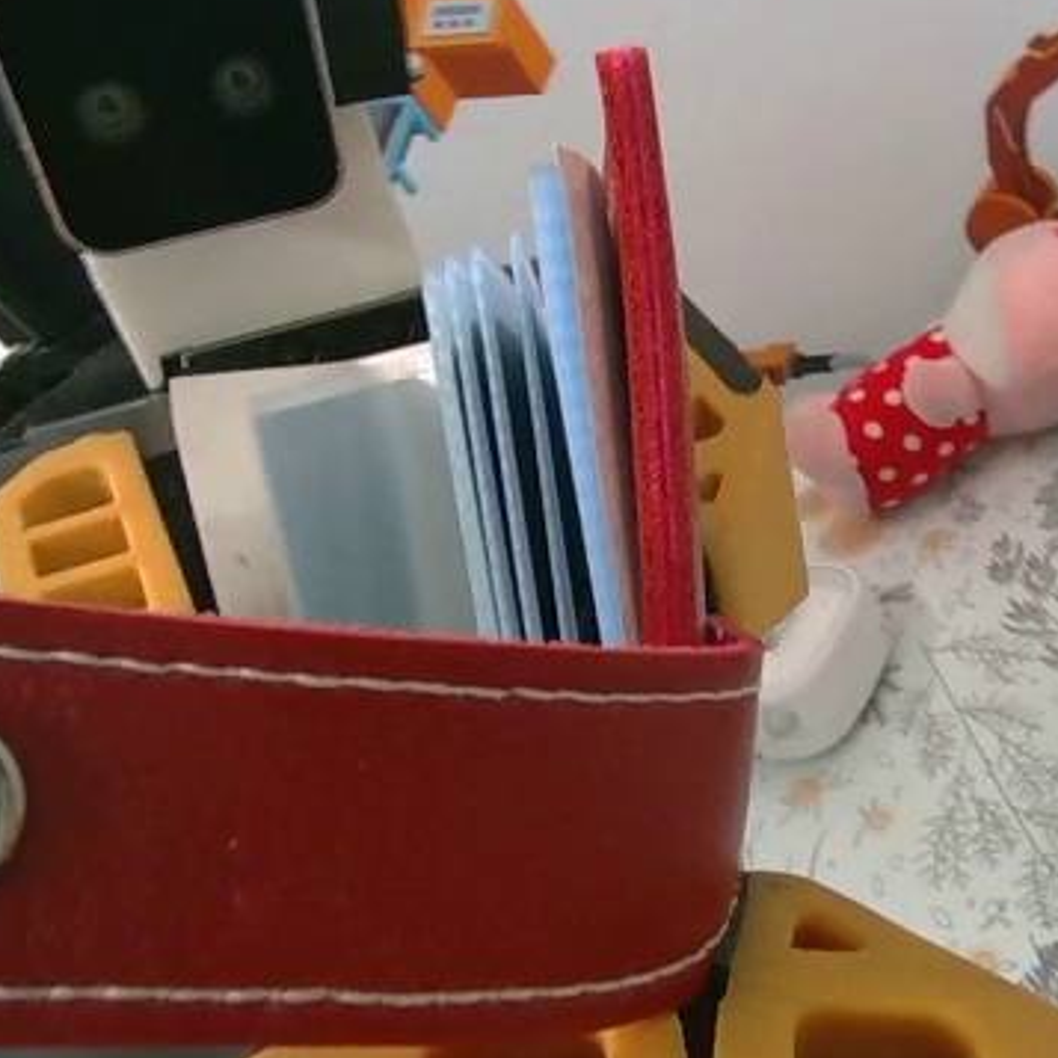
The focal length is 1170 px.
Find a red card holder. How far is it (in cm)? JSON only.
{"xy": [306, 834], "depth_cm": 6.1}
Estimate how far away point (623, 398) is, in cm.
8.5
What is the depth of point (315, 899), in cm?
6.1
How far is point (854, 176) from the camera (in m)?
0.696
